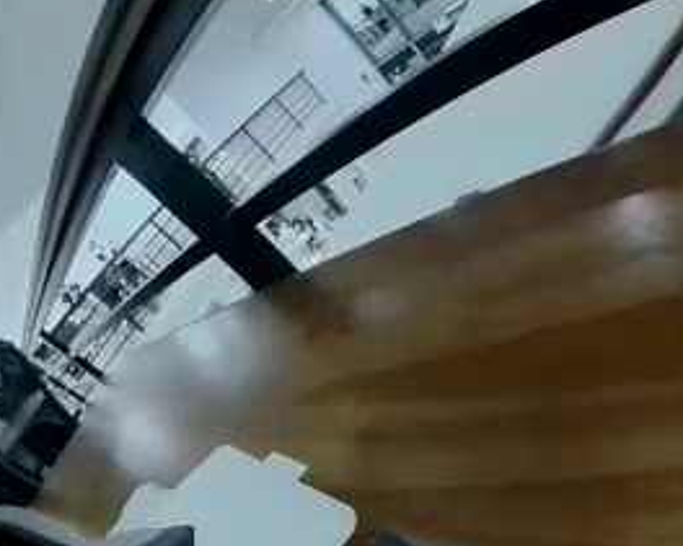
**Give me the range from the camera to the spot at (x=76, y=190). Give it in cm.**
49.2

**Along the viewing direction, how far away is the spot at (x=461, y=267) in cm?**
19.6

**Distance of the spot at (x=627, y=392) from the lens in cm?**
10.2

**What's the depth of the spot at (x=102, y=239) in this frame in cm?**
445.7

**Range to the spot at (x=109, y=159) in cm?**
43.5

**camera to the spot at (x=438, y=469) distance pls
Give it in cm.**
12.2

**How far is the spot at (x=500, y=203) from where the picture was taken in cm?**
21.5

